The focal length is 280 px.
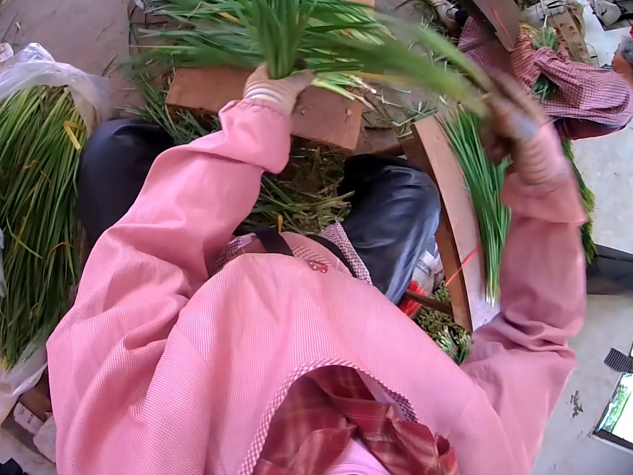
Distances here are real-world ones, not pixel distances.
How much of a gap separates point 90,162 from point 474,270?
2.472 feet

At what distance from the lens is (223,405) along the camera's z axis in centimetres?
13.4

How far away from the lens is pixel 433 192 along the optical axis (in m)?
0.476

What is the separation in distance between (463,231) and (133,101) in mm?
969

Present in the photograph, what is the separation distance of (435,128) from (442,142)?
1.31 inches

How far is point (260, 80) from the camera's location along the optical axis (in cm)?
29.4

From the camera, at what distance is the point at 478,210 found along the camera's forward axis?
1.801 ft

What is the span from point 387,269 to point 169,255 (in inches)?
13.70

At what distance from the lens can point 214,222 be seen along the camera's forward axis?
0.247 m

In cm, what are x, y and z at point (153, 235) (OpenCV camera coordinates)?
(-13.9, -0.2, 20.8)

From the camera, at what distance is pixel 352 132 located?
1.575ft

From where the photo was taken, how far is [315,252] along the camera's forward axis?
38.4 centimetres

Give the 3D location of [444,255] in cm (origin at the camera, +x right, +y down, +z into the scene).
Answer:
(31.5, 4.4, 62.3)

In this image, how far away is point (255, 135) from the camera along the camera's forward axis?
26.7 cm

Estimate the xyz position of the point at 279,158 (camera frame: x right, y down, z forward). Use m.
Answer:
(-0.040, -0.087, 0.293)

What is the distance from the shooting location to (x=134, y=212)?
23.7 centimetres
